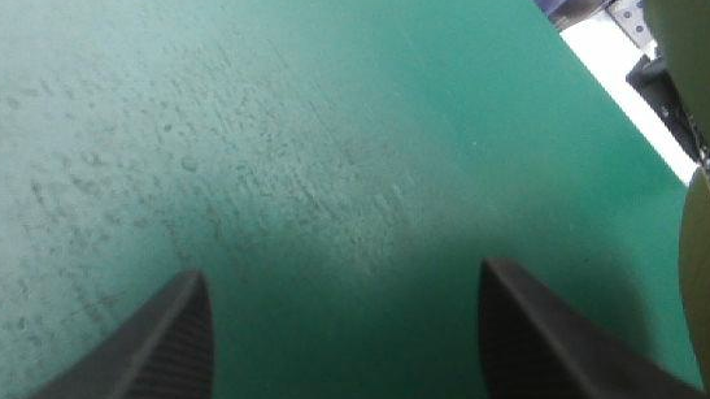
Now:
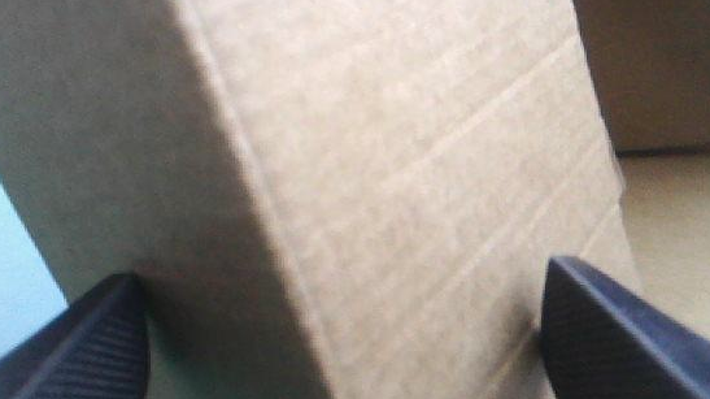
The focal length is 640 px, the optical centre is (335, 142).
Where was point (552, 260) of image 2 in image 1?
on the gripper
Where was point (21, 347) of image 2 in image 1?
on the gripper
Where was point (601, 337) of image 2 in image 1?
on the gripper
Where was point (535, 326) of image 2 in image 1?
on the gripper
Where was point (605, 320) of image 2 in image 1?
on the gripper
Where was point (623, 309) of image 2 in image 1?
on the gripper
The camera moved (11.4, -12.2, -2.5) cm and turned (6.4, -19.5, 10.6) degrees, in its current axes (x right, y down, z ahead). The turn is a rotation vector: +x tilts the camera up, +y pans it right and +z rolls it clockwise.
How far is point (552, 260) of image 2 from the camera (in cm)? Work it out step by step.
Same point in image 1: it moves with the camera, so can't triangulate
Estimated depth ≈ 11.4 cm
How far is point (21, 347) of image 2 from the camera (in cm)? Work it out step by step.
Same point in image 1: it moves with the camera, so can't triangulate
Estimated depth ≈ 8.9 cm
